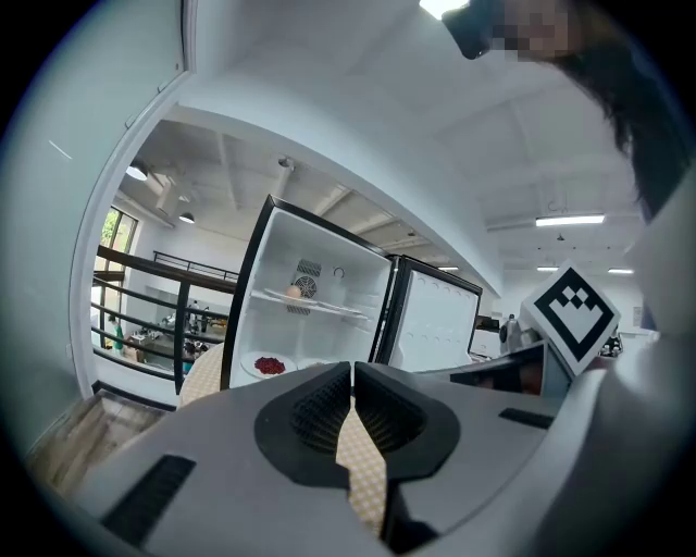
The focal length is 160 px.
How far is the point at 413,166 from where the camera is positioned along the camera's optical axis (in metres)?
1.810

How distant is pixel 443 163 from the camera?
2186 millimetres

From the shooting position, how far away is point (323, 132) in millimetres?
1195

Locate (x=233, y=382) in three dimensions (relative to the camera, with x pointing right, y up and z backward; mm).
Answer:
(-261, -233, -286)

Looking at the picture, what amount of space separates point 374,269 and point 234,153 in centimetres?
412.9

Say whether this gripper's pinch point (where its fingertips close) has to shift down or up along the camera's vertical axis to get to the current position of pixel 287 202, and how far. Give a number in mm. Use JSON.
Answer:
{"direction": "up", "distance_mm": 227}

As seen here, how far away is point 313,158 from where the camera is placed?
1.232 metres

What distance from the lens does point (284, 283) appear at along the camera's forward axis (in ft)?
1.765

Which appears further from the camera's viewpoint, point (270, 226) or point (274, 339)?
point (274, 339)

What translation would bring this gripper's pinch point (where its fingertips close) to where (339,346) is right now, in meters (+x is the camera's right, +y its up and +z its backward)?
(-0.046, -0.210, -0.499)

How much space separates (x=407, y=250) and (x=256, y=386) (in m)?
5.222

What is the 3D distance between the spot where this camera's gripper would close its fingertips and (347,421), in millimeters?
398

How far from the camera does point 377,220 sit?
4.202 metres

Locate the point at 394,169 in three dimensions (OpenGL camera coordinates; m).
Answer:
(0.509, 1.251, -1.633)

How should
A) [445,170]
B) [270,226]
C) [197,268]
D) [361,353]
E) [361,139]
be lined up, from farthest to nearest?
1. [197,268]
2. [445,170]
3. [361,139]
4. [361,353]
5. [270,226]

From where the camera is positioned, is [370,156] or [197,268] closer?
[370,156]

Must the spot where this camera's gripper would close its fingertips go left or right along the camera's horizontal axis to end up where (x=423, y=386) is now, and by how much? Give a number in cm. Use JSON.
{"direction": "right", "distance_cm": 2.8}

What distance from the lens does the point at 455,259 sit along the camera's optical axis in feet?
8.975

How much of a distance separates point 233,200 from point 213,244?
150.0cm

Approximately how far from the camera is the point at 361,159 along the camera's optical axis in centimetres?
140.5

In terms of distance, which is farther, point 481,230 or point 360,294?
point 481,230

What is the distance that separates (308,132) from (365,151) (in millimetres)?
612

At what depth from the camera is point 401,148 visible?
170.1 centimetres

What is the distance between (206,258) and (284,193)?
3206 mm

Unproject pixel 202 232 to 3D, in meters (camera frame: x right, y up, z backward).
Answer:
(-4.610, 1.463, -4.040)

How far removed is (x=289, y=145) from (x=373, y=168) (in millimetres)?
834

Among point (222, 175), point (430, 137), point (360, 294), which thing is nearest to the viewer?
point (360, 294)
